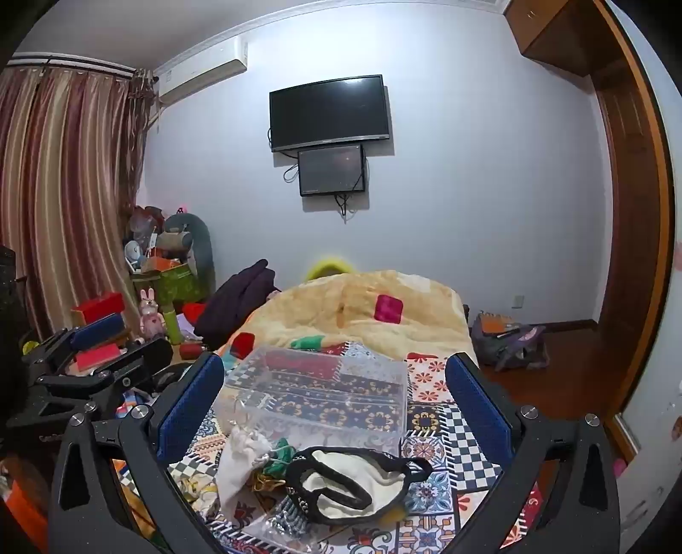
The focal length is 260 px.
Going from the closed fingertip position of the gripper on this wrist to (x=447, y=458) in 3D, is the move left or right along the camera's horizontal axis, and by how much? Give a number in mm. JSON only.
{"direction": "right", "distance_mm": 154}

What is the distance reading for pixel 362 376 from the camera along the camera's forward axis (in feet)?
1.578

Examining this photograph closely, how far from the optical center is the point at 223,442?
1.014ft

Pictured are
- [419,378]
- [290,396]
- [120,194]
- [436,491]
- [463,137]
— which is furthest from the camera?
[120,194]

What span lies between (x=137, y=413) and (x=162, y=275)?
5.648ft

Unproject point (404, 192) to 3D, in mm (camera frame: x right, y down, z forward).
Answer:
(425, -532, 1467)

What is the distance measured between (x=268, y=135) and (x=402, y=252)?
116.3 centimetres

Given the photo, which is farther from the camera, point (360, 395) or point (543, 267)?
point (543, 267)

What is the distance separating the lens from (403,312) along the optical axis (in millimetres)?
794

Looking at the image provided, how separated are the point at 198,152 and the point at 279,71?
851 mm

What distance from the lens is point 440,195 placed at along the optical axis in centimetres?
142.4

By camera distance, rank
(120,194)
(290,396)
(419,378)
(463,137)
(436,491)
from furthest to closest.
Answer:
(120,194) → (463,137) → (419,378) → (290,396) → (436,491)

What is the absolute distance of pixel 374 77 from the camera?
1.203 meters

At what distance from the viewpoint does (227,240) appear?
179.9cm

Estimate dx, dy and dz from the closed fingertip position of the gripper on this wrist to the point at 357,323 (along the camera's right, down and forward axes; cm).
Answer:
(7.1, 8.5, 64.6)

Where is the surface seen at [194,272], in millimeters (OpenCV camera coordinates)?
(-985, -73, 1691)

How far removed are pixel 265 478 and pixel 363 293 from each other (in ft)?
2.185

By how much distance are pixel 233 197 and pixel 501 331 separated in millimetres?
1900

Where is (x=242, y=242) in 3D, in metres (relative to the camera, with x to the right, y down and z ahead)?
(-0.641, -0.284, 1.780)

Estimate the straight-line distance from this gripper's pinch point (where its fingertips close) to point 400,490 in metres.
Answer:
0.183

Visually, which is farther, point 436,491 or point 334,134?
point 334,134

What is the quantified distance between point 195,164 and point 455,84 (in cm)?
191.7

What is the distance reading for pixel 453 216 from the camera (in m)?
1.443

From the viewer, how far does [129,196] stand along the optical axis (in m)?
1.637

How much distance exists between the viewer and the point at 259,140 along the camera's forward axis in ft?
5.064

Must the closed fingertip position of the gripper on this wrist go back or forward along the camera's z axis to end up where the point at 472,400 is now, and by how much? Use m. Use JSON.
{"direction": "back", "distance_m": 0.045}
